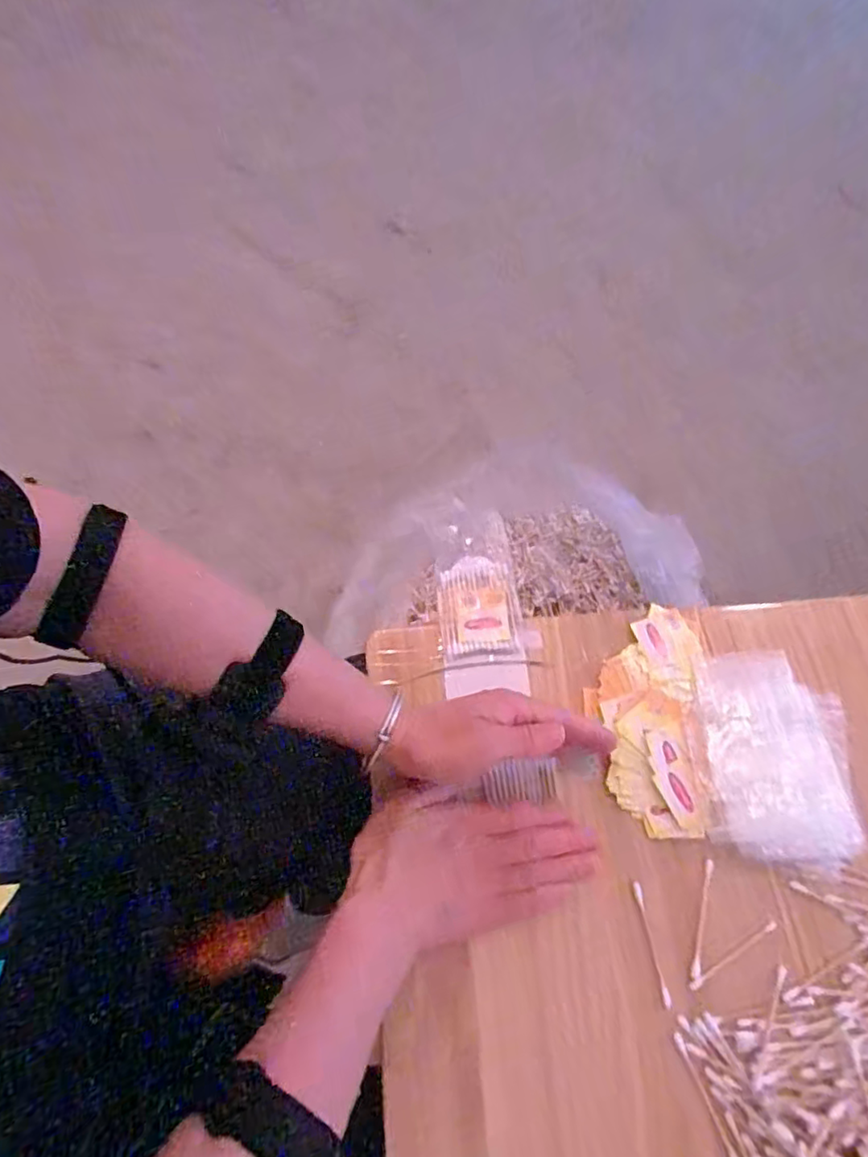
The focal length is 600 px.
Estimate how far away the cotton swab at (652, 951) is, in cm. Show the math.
Opposite edges: (634, 880), (669, 1011)
Real size ~ 8.9 cm
Size in pixels = sqrt((669 - 634)**2 + (1011 - 880)**2) = 136 px
Depth = focal length * real size / size in pixels = 600 * 8.9 / 136 = 39.3 cm
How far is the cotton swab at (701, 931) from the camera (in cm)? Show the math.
Opposite edges: (707, 858), (696, 990)
Real size ~ 8.8 cm
Size in pixels = sqrt((707 - 696)**2 + (990 - 858)**2) = 132 px
Depth = focal length * real size / size in pixels = 600 * 8.8 / 132 = 40.0 cm
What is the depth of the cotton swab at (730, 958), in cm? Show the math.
Opposite edges: (688, 988), (775, 921)
Real size ~ 7.2 cm
Size in pixels = sqrt((775 - 688)**2 + (988 - 921)**2) = 110 px
Depth = focal length * real size / size in pixels = 600 * 7.2 / 110 = 39.3 cm
